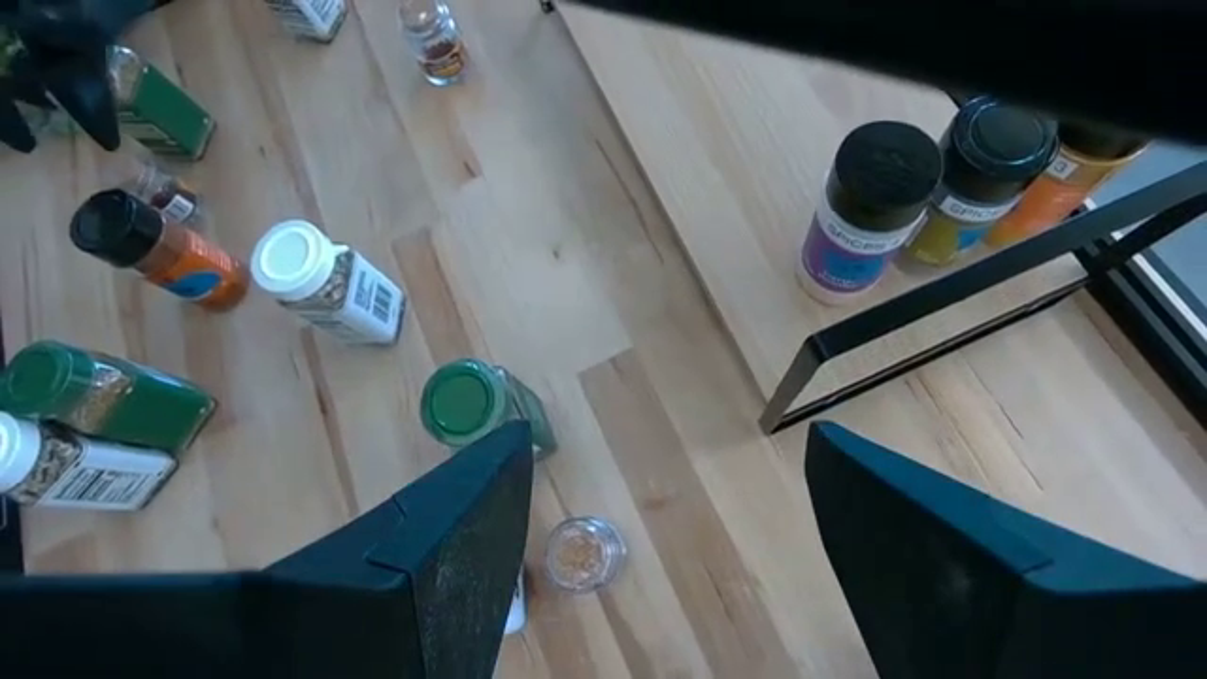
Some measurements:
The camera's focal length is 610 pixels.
Judging by the image, how wide do you think the black-lidded jar near (887, 170) is (millimetres)? 41
Before I pick it up, is the orange-labelled jar near (123, 232) wider than 100 mm? no
Quick one: depth of the black-lidded jar near (887, 170) (millimetres)? 261
Compute the depth of the orange-labelled jar near (123, 232) in camera coordinates. Give it in millimetres. 373
If you stretched a string from the black-lidded jar near (887, 170) straight to the dark-lidded jar near (1000, 140), how long would it be (millimetres)? 52
